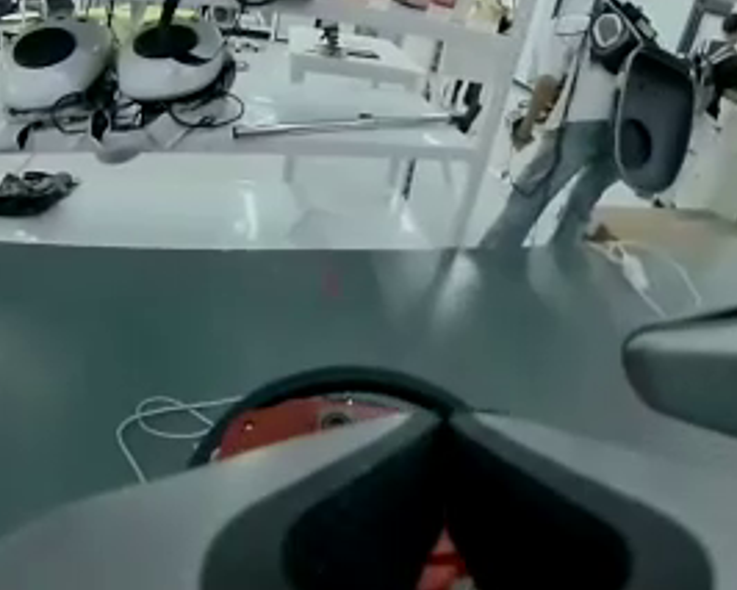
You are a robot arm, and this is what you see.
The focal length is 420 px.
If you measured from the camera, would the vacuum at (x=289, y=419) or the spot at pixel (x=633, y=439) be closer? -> The vacuum at (x=289, y=419)
